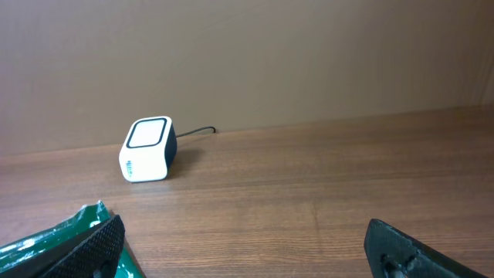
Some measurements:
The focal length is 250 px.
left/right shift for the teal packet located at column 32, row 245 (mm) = 289 to the left
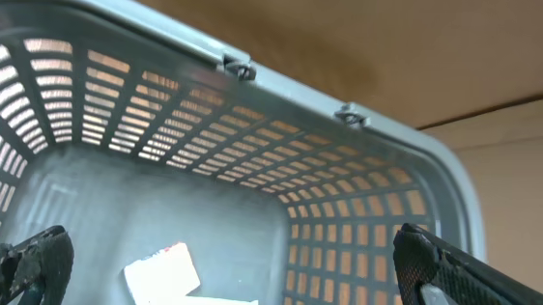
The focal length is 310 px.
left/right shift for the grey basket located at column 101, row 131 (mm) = 139 to the left
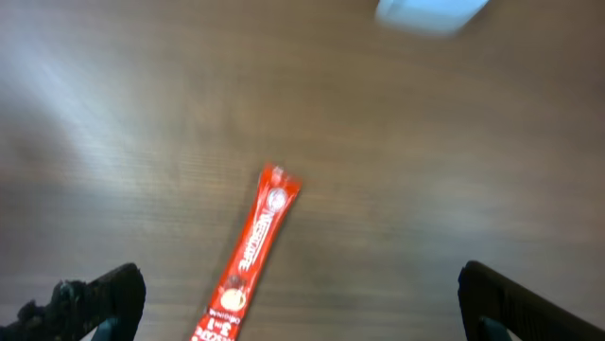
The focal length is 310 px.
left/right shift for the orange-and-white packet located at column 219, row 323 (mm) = 63 to the left
